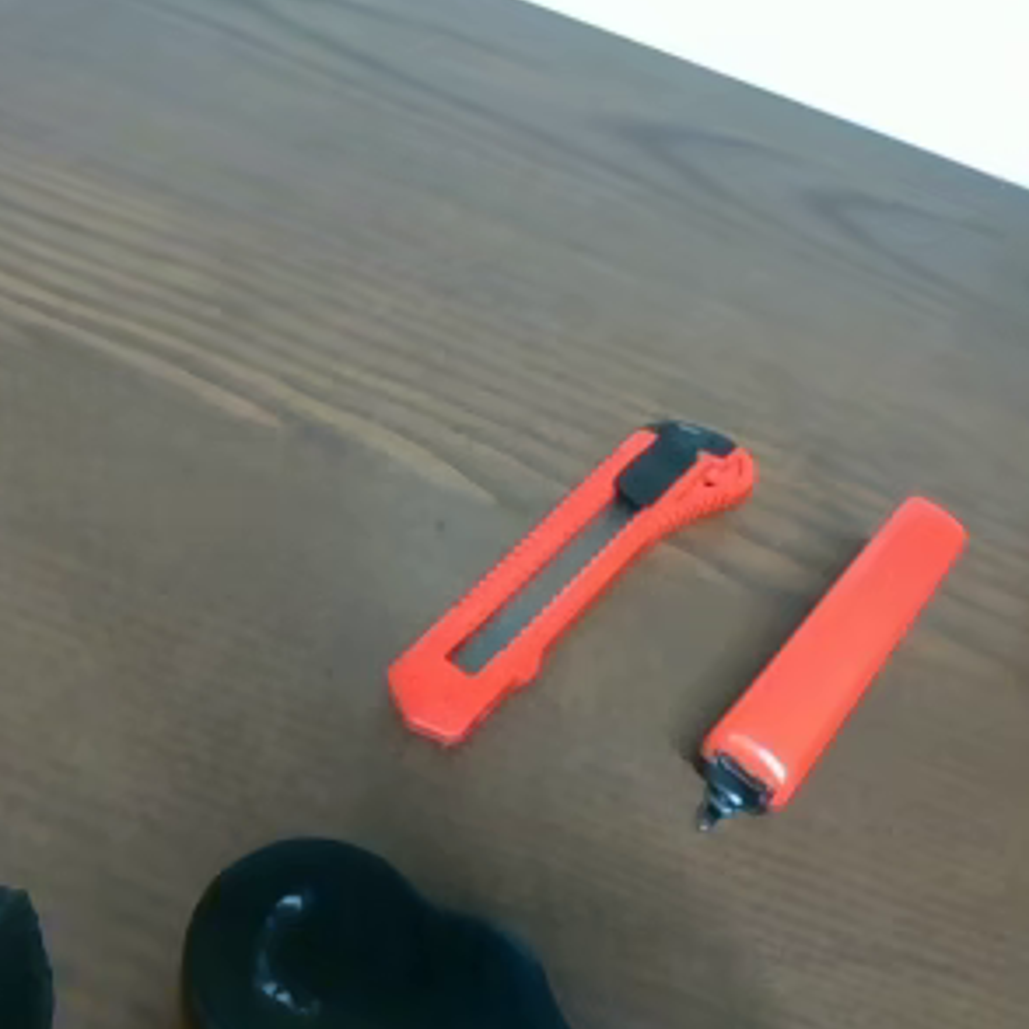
Question: To centre the red cutter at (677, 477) in view, should the wrist camera pan right or left?
Answer: right

Question: Before grasping, the arm should get the red cutter into the image centre. Should the camera yaw left or right?
Answer: right

